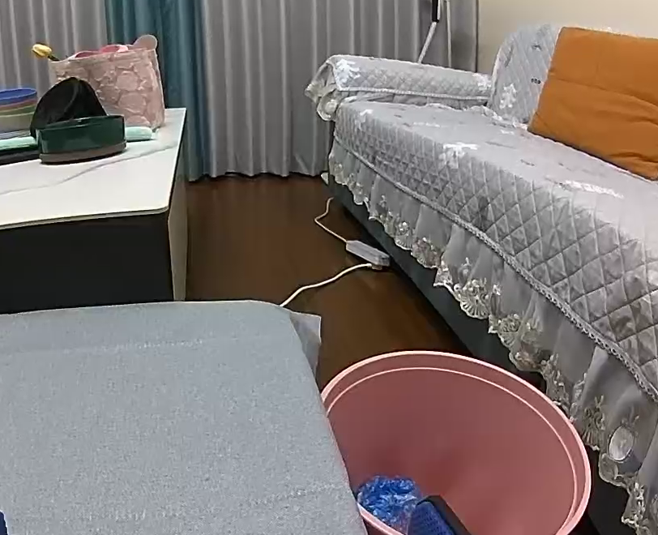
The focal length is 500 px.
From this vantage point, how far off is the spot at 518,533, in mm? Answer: It's roughly 427 mm from the lens.
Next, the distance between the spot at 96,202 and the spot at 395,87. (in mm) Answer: Roughly 1532 mm.
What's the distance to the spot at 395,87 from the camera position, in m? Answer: Somewhere near 1.776 m.
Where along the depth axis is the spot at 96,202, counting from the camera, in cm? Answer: It's 46.0 cm away.
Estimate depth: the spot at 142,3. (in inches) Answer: 72.8 in, roughly.
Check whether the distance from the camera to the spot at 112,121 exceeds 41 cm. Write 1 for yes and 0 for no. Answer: 1
